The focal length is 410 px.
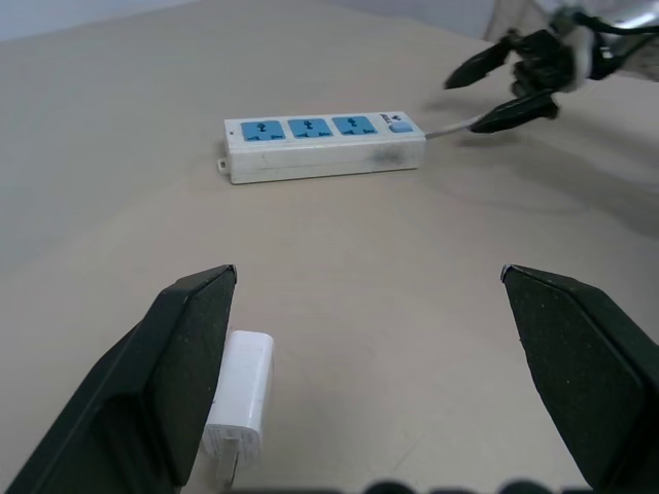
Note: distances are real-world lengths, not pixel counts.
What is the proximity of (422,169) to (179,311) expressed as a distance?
0.312 m

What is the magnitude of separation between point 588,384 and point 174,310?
7.4cm

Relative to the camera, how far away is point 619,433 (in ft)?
0.203

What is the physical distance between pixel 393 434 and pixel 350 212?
0.532 ft

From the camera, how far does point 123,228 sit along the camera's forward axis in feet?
0.866

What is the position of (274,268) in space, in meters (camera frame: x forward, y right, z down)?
(0.252, -0.035, 0.012)

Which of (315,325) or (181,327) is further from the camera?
(315,325)

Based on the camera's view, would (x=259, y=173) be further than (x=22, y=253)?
Yes

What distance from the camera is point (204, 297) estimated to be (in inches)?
3.21

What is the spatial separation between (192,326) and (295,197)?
0.240 metres

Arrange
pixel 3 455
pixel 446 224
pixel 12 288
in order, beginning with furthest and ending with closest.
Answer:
pixel 446 224
pixel 12 288
pixel 3 455

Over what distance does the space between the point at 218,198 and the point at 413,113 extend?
0.239m

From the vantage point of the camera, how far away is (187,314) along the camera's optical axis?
73mm

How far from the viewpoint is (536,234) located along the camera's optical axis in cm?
30.2

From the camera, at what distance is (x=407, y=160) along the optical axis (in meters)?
0.347

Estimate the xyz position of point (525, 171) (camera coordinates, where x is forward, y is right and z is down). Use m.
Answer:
(0.366, 0.178, -0.071)

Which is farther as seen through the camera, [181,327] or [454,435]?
[454,435]

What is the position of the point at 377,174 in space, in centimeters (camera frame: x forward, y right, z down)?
(34.2, 4.0, -6.3)

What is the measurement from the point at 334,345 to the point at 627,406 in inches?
6.46

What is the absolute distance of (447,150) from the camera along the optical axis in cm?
37.9

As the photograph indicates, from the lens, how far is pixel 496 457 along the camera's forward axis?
182 millimetres

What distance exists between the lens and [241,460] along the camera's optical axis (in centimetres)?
16.3

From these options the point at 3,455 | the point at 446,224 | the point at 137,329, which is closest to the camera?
the point at 137,329
